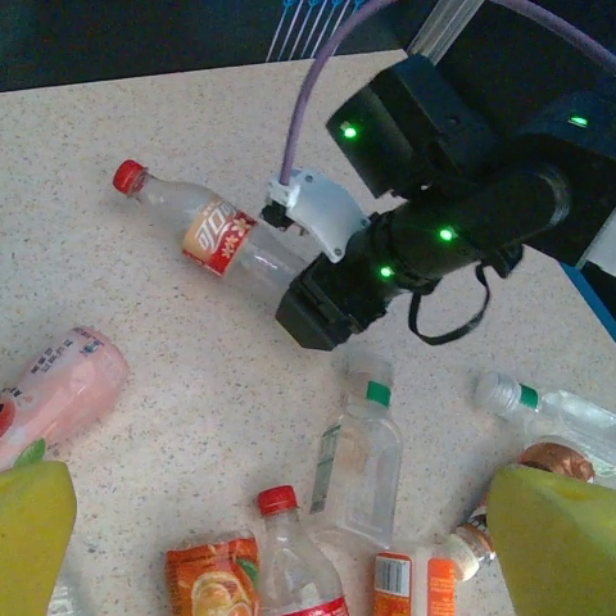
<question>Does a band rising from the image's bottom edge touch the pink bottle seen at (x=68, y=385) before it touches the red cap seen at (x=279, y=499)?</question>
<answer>No</answer>
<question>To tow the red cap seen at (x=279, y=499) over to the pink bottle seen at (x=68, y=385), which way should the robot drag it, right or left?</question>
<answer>Left</answer>
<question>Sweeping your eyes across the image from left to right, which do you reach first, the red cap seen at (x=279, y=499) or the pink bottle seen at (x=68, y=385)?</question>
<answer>The pink bottle</answer>
